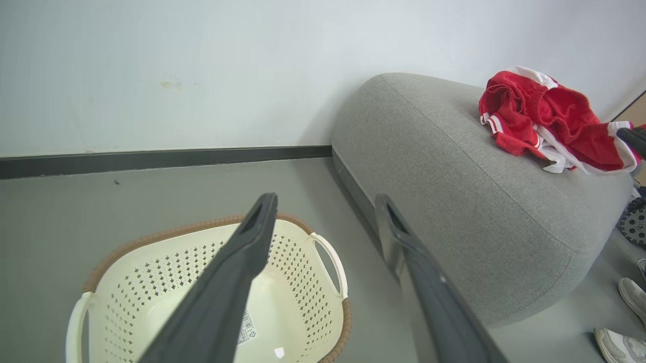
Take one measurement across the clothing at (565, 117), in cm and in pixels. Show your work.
Physical size ≈ 12.0 cm
Opposite edges: (545, 158), (578, 92)
Size in the image = √((578 − 545)² + (158 − 92)²) = 74 px
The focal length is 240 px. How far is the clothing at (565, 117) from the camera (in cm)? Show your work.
Distance from the camera = focal length × physical size / size in the image = 240 × 12.0 / 74 = 38.9 cm
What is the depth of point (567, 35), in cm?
86.9
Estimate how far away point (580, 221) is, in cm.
36.8
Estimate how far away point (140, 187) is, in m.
0.513
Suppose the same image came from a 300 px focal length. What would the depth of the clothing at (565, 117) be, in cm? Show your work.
Distance from the camera = focal length × physical size / size in the image = 300 × 12.0 / 74 = 48.6 cm
